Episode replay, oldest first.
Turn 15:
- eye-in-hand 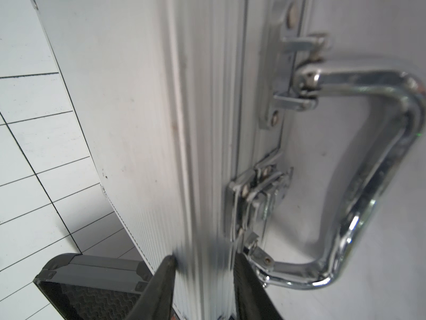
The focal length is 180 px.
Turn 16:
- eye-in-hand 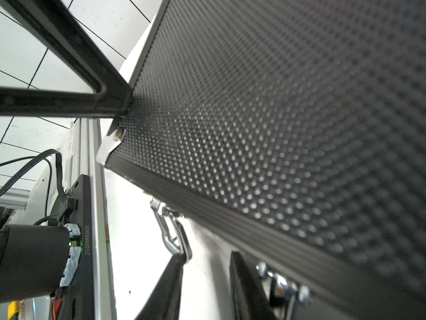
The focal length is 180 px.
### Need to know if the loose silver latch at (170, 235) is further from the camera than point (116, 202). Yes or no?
No.

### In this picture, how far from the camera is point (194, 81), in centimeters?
8.1

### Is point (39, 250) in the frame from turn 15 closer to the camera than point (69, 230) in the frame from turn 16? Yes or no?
No.

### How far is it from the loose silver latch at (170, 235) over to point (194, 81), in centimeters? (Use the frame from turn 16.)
8.2

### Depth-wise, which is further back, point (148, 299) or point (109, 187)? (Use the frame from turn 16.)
point (109, 187)

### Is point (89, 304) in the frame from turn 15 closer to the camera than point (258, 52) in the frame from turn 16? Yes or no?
No.

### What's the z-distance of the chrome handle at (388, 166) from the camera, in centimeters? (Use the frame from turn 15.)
5.7

